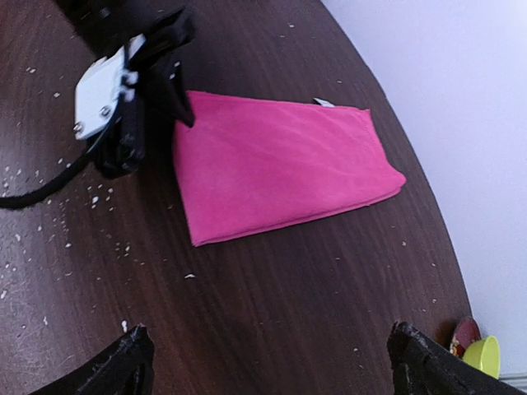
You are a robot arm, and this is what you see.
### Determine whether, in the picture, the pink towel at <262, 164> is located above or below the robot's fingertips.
above

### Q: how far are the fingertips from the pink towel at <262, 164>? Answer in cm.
20.3

